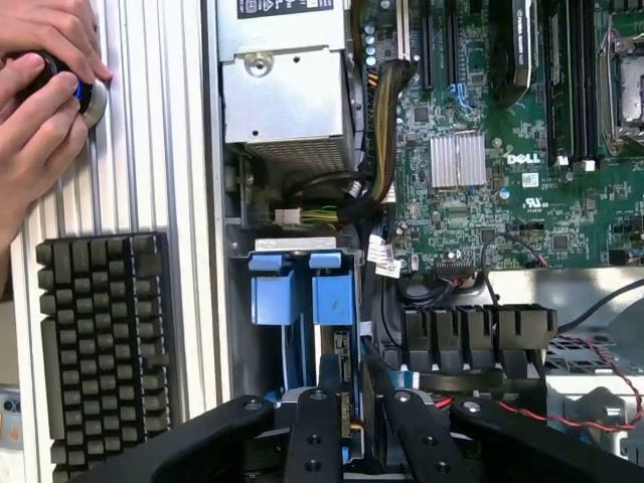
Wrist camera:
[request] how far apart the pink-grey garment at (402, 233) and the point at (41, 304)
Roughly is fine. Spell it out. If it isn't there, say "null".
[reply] null
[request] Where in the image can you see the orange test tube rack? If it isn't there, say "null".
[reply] null
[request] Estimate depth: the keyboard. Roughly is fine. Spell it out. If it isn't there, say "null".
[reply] thirty-seven centimetres
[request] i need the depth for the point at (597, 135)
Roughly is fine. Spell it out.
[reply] thirty-two centimetres
